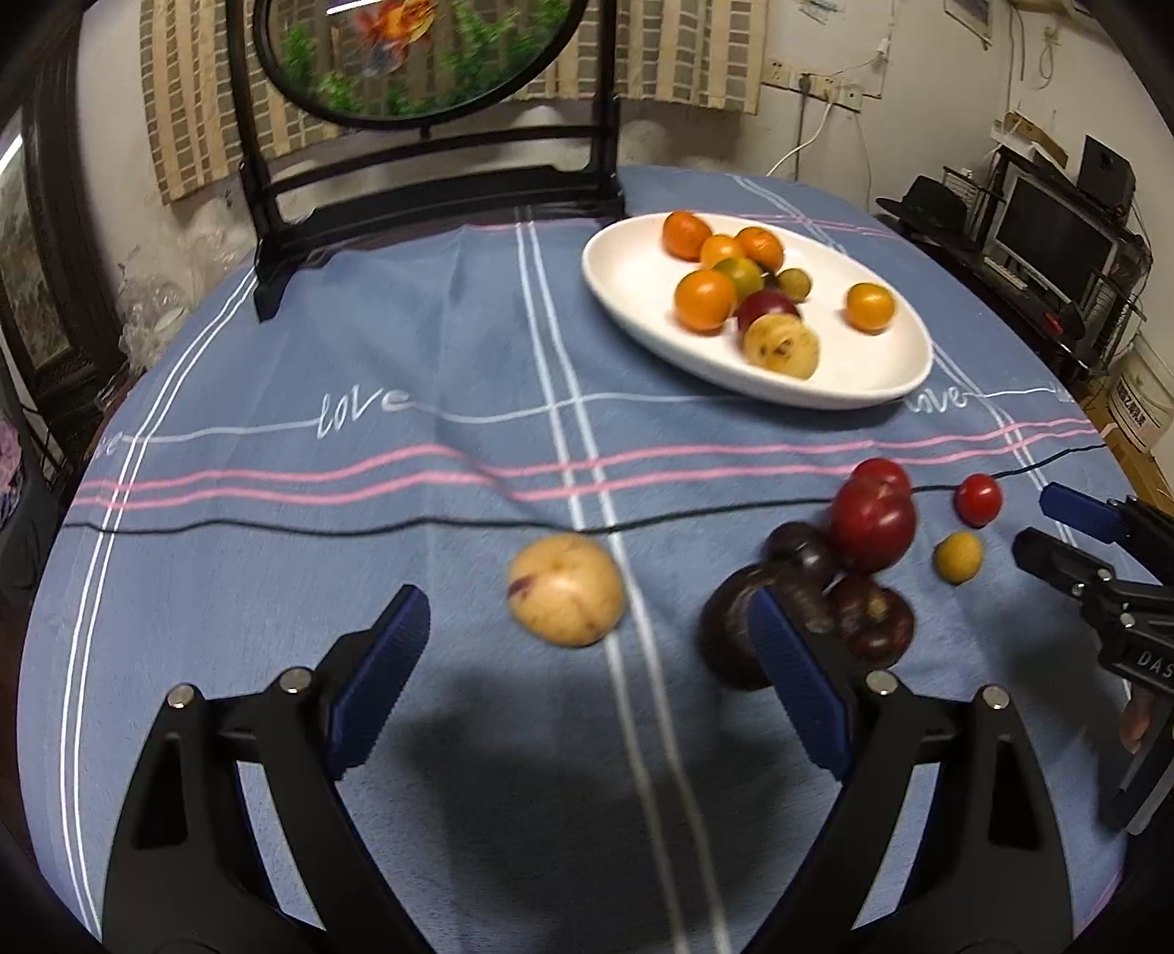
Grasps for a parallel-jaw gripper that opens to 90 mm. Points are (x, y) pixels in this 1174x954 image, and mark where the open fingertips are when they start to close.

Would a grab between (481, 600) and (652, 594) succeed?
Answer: Yes

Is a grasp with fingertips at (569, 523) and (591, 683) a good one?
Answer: Yes

